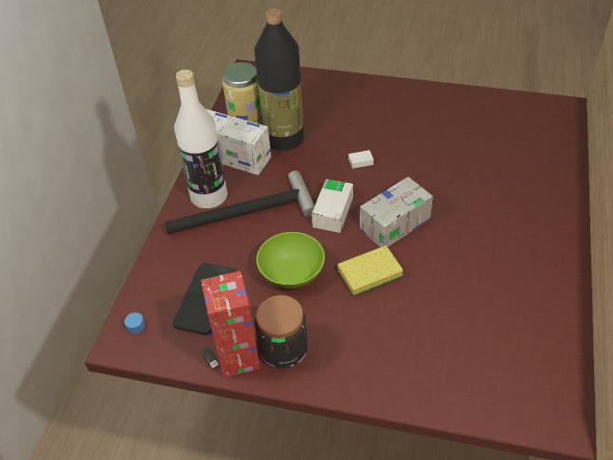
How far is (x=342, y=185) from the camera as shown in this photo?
1456 millimetres

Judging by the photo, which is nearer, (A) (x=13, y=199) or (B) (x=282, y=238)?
(B) (x=282, y=238)

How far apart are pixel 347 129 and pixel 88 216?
0.74 meters

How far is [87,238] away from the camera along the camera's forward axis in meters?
1.93

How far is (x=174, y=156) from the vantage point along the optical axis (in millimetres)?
2515

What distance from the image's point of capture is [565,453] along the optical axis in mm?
1115

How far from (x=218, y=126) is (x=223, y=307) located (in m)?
0.54

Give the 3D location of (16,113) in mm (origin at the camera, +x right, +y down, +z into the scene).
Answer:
(-606, -243, 1545)

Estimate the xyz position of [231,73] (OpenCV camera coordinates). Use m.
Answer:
(-0.157, -0.326, 1.532)

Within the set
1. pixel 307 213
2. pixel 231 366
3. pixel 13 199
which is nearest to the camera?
pixel 231 366

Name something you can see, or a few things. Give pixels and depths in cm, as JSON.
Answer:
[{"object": "cylinder", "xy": [135, 322], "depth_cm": 128.5}, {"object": "box", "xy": [231, 323], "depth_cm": 112.3}, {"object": "block", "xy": [361, 158], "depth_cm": 154.1}, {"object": "sponge", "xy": [369, 271], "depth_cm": 133.2}]

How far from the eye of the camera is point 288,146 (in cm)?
158.3

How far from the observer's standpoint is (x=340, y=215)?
1403 millimetres

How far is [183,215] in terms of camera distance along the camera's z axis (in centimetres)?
147.7

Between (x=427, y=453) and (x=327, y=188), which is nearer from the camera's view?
(x=327, y=188)

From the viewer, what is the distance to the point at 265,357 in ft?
4.02

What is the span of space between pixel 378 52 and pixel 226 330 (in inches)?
77.49

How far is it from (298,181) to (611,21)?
72.4 cm
